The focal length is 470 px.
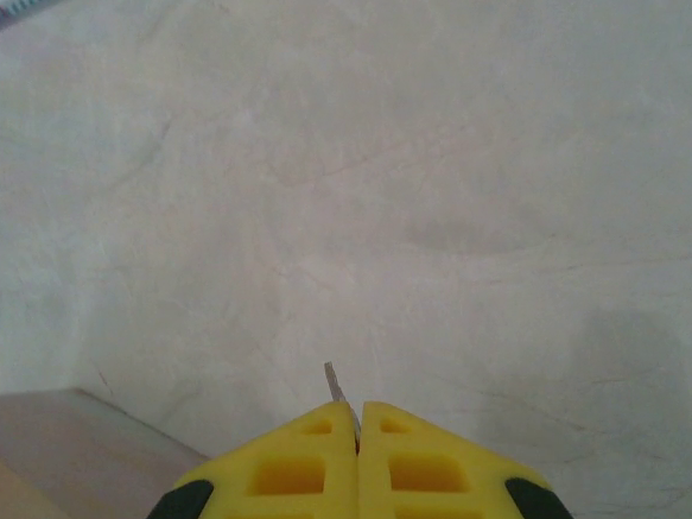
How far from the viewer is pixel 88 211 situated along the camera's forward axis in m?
0.275

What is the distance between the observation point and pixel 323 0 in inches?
8.38

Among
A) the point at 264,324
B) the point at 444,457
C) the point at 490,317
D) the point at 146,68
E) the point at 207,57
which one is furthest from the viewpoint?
the point at 146,68

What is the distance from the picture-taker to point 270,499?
0.061 metres

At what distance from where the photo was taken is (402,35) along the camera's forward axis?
189 mm

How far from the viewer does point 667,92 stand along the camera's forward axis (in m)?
0.139

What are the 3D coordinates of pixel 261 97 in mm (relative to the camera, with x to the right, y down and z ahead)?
(-40, -77, 221)

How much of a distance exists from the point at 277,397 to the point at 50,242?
0.196 m

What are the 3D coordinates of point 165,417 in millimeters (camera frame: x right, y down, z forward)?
(-84, 73, 216)

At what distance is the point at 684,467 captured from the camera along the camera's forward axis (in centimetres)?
12.3

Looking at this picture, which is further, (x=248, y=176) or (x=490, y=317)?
(x=248, y=176)

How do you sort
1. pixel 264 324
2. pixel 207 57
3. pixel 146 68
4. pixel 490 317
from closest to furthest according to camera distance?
pixel 490 317, pixel 264 324, pixel 207 57, pixel 146 68

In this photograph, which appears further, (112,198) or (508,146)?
(112,198)

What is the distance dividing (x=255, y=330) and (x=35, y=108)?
0.262 m

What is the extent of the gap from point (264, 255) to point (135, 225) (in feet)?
0.301

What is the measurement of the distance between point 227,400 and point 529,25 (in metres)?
0.189

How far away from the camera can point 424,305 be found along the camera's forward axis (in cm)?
16.5

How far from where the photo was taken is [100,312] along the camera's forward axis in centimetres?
25.2

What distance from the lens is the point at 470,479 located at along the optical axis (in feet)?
0.212

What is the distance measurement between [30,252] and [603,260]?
1.057 ft

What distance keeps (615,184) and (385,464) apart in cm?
11.9

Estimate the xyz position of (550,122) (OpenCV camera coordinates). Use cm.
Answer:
(6.8, -4.6, 15.4)

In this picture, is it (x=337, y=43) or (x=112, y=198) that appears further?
(x=112, y=198)
